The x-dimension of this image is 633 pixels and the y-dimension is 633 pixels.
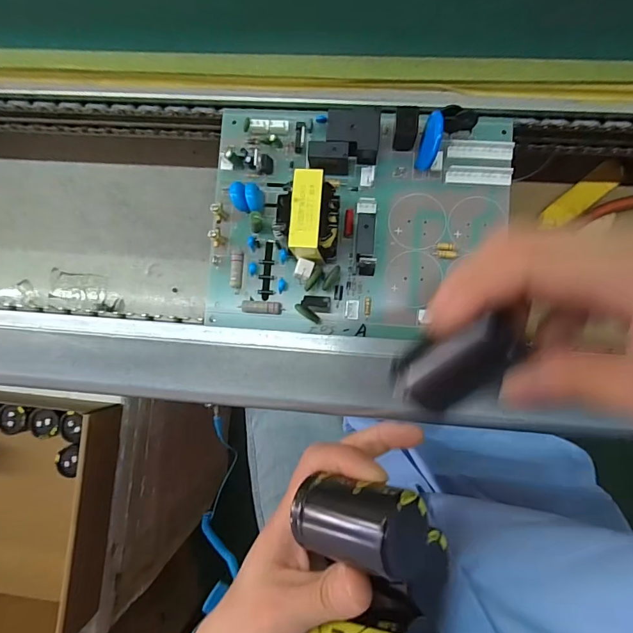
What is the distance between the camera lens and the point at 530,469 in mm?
330

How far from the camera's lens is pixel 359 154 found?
0.26m

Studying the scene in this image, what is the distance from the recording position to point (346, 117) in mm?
246

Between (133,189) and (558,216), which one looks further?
(133,189)

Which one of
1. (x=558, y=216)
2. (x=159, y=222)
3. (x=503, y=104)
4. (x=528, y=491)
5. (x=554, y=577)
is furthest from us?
(x=159, y=222)

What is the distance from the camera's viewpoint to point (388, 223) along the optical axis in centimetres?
26.0

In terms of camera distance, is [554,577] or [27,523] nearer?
[554,577]

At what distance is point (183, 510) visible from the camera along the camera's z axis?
0.72m

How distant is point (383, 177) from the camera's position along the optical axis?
263mm

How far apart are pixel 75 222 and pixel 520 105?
0.38 metres

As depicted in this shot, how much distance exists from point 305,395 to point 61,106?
0.26m

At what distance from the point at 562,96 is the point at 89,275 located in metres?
0.40

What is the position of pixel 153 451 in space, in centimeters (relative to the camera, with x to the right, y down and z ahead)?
(-23.3, 19.4, 59.3)

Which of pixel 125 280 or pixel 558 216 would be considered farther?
pixel 125 280

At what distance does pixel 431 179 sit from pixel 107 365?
23.3cm

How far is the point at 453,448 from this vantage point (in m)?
0.36

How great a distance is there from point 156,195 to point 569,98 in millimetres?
328

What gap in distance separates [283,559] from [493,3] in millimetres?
660

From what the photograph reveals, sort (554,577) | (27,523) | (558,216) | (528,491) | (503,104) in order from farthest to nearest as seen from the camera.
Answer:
(27,523) > (558,216) > (528,491) > (503,104) > (554,577)

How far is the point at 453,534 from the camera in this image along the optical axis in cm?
23.3

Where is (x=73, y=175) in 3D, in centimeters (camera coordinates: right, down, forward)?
(-22.7, -13.2, 38.8)

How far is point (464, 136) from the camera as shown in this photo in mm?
257

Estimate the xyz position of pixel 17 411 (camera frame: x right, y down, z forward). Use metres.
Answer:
(-0.331, 0.105, 0.460)
